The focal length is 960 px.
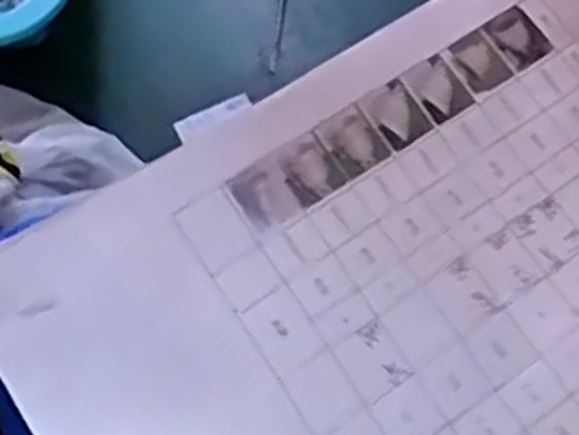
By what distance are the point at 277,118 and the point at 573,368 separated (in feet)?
0.42

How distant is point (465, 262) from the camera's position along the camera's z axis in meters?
0.34

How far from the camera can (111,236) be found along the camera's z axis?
31.7 cm

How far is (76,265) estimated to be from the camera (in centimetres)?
31.3

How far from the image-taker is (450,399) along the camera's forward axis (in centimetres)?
32.5

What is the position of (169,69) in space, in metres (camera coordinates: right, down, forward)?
(-0.059, -0.073, 0.467)

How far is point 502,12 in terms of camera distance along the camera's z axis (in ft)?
1.19

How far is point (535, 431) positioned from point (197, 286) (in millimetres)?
118

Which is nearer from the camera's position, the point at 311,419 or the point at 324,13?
the point at 311,419

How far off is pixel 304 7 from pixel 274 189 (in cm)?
16.6

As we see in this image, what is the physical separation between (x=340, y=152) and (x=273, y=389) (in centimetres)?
8.4

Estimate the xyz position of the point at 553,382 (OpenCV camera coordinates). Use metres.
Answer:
(0.086, 0.053, 0.330)

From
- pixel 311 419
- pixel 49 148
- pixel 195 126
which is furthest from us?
pixel 195 126

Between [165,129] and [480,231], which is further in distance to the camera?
[165,129]

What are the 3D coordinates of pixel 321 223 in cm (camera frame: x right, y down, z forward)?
(1.1, 0.2, 33.1)

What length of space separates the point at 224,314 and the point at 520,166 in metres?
0.12

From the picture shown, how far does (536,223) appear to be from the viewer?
0.34 meters

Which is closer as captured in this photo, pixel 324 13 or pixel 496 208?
pixel 496 208

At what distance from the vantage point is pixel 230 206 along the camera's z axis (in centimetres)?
32.6

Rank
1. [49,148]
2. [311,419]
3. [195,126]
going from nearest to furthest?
[311,419], [49,148], [195,126]

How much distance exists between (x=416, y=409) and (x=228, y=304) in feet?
0.23

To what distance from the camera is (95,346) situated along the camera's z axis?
0.31m

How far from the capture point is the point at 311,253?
1.075 ft
